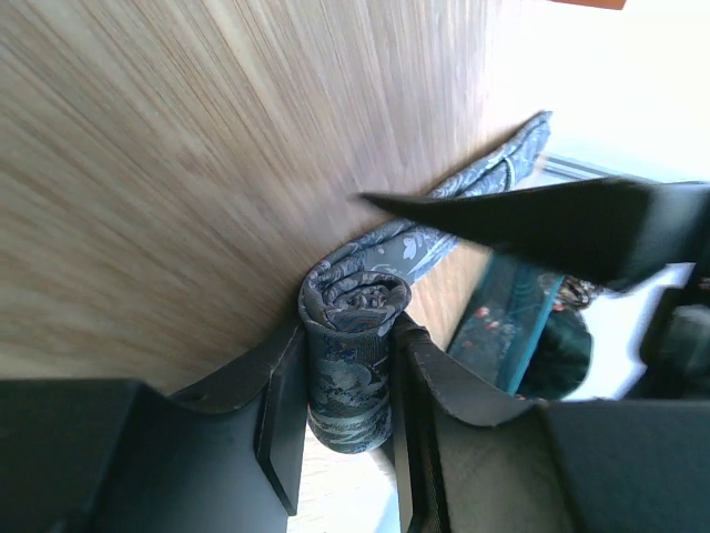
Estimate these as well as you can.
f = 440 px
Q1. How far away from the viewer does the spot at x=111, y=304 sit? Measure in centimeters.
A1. The depth is 8.0 centimeters.

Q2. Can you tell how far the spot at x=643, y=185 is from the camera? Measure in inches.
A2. It's about 3.4 inches away.

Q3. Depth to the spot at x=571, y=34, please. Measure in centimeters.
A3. The spot at x=571, y=34 sits about 45.6 centimeters away.

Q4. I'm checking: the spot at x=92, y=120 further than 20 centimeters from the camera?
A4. No

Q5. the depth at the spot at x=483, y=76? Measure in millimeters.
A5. 232 millimeters.

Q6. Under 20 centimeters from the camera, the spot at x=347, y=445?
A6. Yes

